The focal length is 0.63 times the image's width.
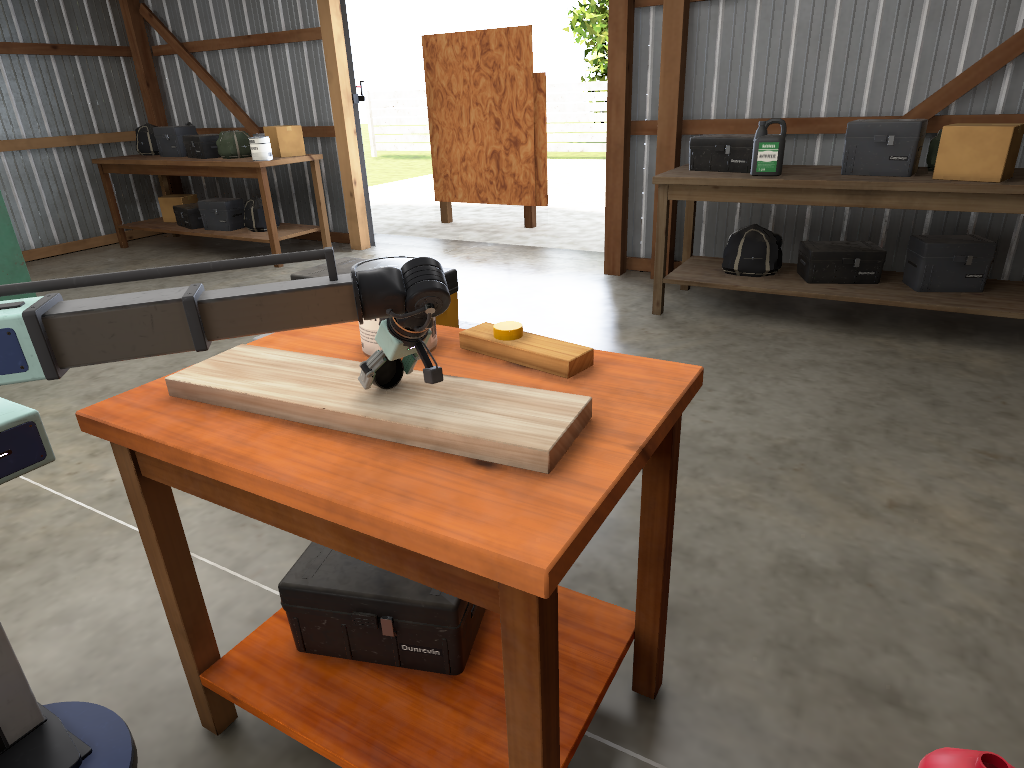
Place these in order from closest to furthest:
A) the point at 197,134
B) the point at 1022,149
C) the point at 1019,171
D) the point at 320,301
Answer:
1. the point at 320,301
2. the point at 1019,171
3. the point at 1022,149
4. the point at 197,134

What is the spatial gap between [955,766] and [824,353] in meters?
2.75

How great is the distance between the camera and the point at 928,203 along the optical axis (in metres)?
3.38

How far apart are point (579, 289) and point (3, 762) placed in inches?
167.34

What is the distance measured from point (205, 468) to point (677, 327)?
11.246 feet

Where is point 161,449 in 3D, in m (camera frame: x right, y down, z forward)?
(-0.599, 0.112, 1.126)

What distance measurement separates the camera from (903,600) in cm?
189.3

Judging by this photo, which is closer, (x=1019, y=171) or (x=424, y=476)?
(x=424, y=476)

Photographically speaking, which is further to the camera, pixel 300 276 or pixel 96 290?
pixel 96 290

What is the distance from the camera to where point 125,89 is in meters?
7.18

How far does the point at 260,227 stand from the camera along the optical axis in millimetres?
6260

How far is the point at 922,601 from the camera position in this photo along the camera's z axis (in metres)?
1.89

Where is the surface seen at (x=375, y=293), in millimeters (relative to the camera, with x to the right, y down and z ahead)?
(-197, -130, 949)

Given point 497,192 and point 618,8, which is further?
point 497,192

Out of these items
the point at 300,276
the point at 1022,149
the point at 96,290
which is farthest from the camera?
the point at 96,290

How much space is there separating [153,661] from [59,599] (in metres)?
0.49

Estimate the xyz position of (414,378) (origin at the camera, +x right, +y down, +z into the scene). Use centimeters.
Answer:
(-18.1, -1.0, 122.1)

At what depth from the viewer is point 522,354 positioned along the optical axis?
4.424 feet

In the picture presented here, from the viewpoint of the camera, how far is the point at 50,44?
6.45m

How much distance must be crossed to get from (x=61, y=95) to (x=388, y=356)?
301.00 inches

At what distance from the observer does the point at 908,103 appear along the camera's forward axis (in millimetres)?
4093

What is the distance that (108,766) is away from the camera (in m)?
1.25

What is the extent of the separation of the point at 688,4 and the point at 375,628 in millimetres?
4540
